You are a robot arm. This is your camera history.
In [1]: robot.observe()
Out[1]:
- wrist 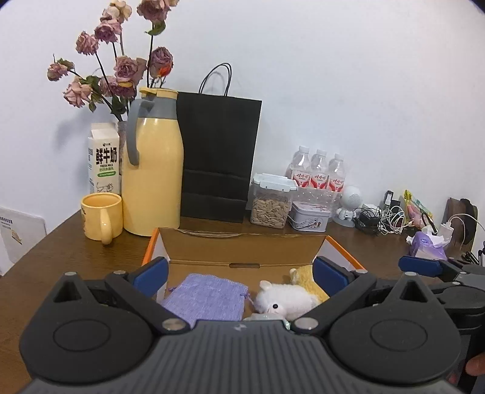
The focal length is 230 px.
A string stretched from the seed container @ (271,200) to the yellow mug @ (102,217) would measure 40.8 centimeters.
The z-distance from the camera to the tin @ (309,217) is 61.2 centimeters.
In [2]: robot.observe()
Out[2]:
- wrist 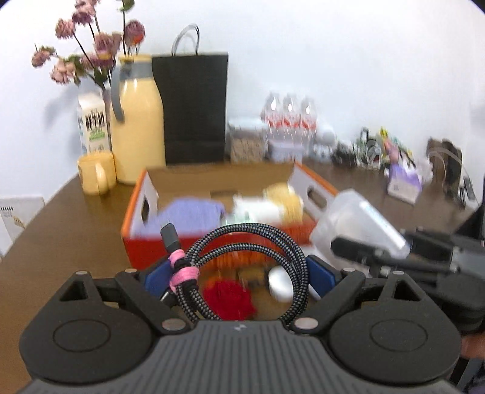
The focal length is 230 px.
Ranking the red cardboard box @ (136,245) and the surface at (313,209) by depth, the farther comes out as the surface at (313,209).
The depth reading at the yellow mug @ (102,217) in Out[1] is 36.8 centimeters.
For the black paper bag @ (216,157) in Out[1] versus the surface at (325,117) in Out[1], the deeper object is the surface at (325,117) in Out[1].
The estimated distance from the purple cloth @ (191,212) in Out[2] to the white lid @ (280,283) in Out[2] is 17.3 centimeters.
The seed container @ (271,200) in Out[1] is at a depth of 58.9 centimeters.
